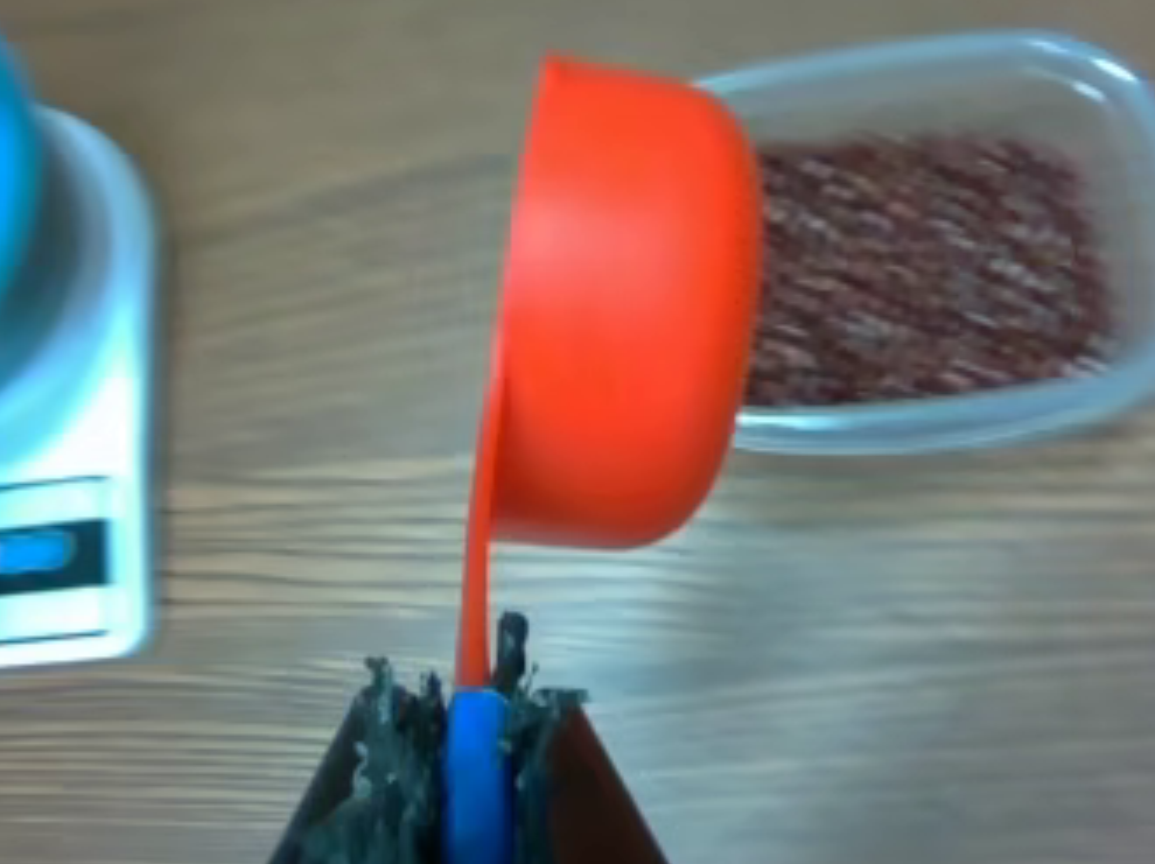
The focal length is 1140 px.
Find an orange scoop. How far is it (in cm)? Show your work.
Position in the image: (631, 260)
Endpoints: (492, 368), (735, 404)
Size in pixels = sqrt((735 - 492)**2 + (404 - 368)**2) = 246 px
Real size ~ 2.6 cm
Distance = focal length * real size / size in pixels = 1140 * 2.6 / 246 = 12.0 cm
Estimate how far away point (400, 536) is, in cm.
39.7
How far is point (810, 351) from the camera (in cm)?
34.1
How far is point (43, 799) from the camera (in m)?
0.391
